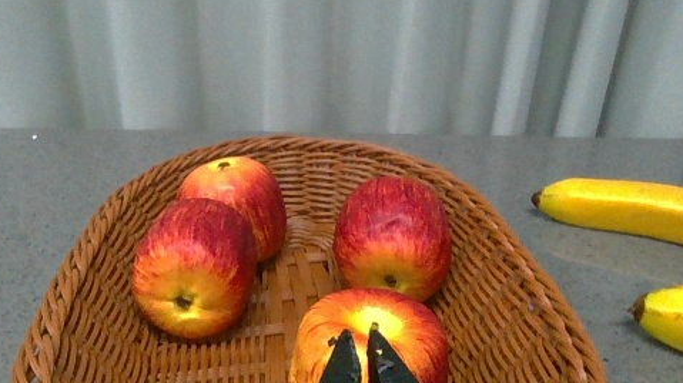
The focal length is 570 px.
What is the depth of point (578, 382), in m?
0.217
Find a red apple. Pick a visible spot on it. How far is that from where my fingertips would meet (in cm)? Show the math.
Where the fingertips would meet: pixel (347, 340), depth ≈ 10.2 cm
Red apple: pixel (243, 182), depth ≈ 34.6 cm
Forward = object depth - fingertip depth = 34.6 - 10.2 = 24.4 cm
Right of the fingertips ≈ -4.2 cm
Down from the fingertips ≈ -4.5 cm
Distance = √(forward² + right² + down²) = √(24.4² + (-4.2)² + (-4.5)²) = 25.2 cm
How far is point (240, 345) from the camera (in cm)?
32.0
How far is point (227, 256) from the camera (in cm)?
29.0
